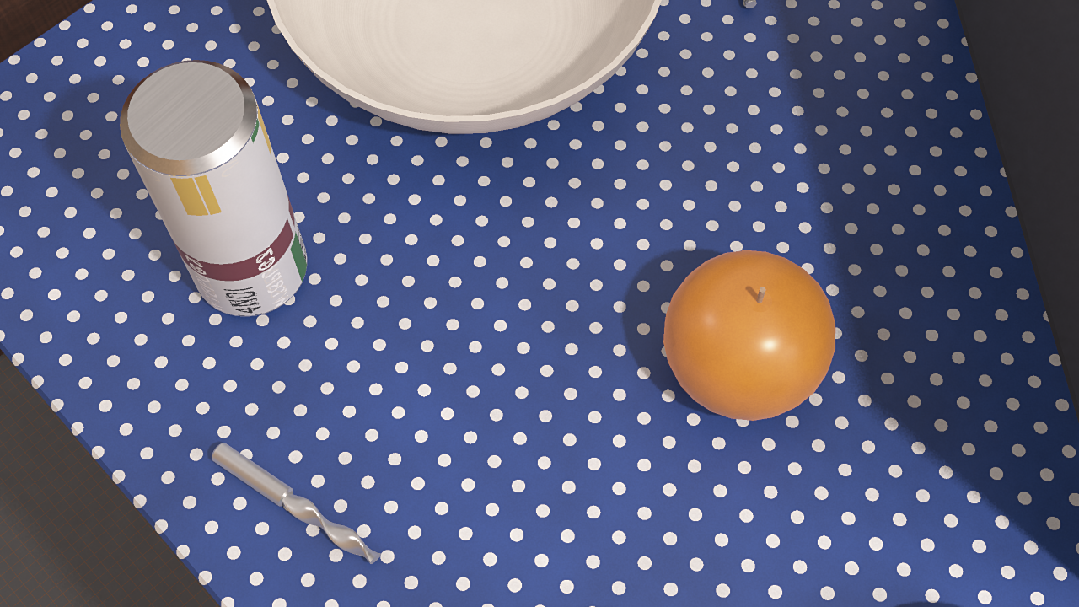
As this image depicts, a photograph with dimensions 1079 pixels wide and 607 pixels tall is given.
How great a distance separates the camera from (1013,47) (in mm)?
626

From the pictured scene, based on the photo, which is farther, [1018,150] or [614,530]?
[1018,150]

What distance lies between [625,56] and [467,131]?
80mm

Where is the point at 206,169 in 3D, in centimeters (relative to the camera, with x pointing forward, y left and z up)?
(53.9, 12.7, 5.1)

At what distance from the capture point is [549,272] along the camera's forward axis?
0.665 m

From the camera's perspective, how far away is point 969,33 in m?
0.709

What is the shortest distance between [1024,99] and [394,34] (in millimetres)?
307

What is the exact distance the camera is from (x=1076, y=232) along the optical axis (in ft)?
1.890

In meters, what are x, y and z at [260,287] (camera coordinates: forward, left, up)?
(0.630, 0.124, 0.007)

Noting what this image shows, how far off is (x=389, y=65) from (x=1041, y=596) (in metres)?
0.392

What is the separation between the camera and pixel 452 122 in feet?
2.082

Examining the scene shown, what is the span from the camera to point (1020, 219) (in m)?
0.671

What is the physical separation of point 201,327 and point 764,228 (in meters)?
0.268

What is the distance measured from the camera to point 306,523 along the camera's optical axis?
0.613 m

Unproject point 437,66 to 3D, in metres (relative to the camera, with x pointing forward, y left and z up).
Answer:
(0.711, 0.051, 0.119)

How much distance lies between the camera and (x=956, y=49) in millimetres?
718

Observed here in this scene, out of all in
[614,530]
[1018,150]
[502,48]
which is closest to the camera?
[614,530]

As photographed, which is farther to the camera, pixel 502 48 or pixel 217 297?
pixel 502 48

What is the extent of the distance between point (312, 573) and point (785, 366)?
21.8 cm

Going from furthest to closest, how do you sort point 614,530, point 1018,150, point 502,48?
point 502,48 > point 1018,150 > point 614,530

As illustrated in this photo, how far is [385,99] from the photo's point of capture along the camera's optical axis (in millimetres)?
687

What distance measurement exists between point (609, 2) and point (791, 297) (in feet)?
0.677

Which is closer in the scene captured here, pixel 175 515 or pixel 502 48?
pixel 175 515
